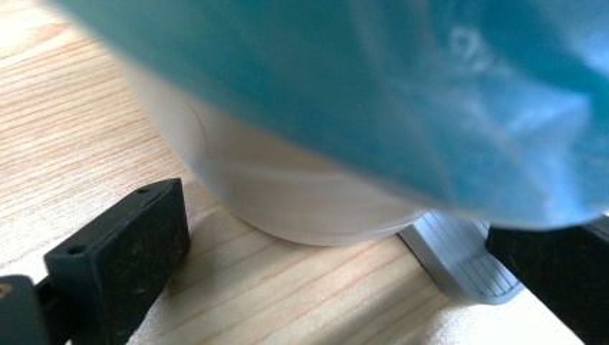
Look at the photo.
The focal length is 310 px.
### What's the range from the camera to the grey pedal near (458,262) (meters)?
0.084

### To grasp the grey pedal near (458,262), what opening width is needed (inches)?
0.7

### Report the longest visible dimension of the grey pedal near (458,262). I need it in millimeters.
30

